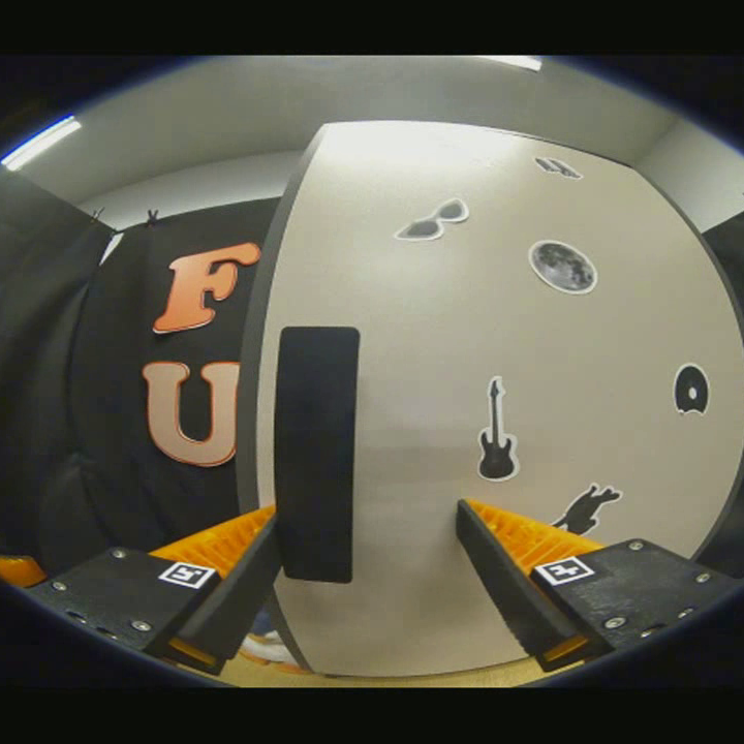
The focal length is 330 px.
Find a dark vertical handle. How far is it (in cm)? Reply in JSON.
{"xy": [317, 453], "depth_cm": 11.8}
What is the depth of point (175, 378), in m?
0.58
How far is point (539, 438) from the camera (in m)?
0.15
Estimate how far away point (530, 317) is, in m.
0.17
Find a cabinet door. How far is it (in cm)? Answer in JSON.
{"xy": [494, 413], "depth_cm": 15.7}
